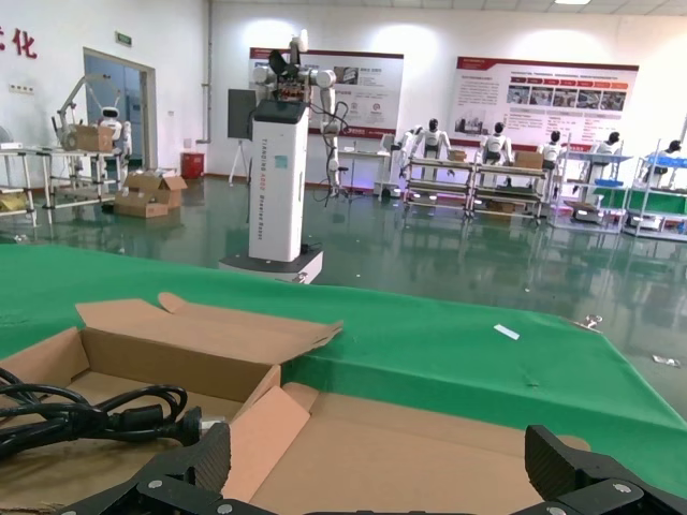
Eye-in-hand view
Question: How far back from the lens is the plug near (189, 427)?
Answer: Depth: 36.8 centimetres.

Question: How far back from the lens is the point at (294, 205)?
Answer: Depth: 259.6 centimetres.

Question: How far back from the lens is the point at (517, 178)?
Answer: Depth: 583.8 centimetres.

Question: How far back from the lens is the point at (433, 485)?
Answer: Depth: 34.9 centimetres.

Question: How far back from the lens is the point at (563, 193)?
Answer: Depth: 583.2 centimetres.

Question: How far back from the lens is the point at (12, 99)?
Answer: Depth: 439.6 centimetres.

